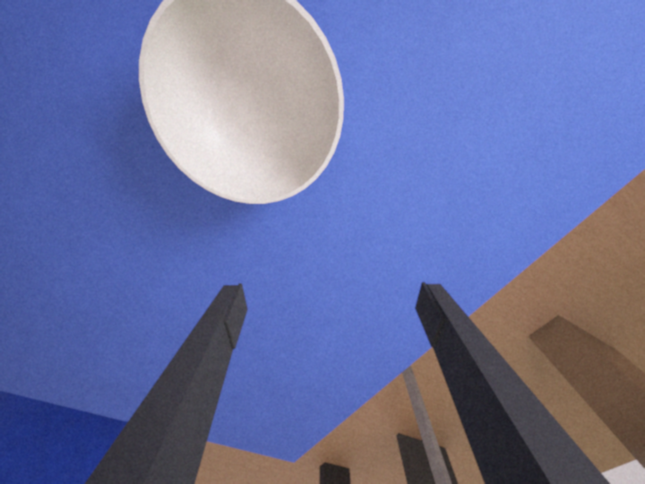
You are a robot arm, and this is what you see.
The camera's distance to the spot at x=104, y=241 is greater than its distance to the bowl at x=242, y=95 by 72 mm.
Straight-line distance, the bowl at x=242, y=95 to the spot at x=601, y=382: 2029 mm.
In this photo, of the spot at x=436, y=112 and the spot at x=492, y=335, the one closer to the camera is the spot at x=436, y=112.
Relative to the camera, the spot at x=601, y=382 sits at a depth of 1305 mm.
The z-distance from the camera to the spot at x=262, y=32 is 187 mm.
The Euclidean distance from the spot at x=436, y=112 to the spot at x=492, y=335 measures 1919 mm.
